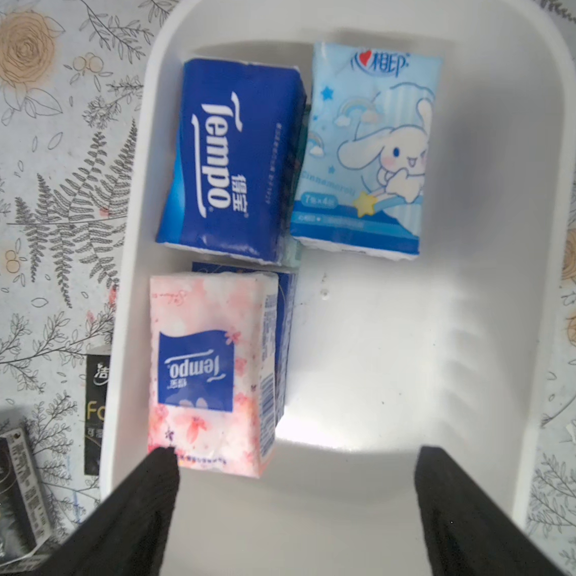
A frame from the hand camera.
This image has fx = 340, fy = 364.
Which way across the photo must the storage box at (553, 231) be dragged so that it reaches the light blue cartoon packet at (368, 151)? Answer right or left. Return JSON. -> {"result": "left"}
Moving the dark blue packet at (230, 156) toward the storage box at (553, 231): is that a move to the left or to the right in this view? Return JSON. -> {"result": "right"}
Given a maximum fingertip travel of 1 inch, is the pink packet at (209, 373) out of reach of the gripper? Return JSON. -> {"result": true}
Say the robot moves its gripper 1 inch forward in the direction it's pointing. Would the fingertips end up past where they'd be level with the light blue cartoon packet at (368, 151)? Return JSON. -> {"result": false}
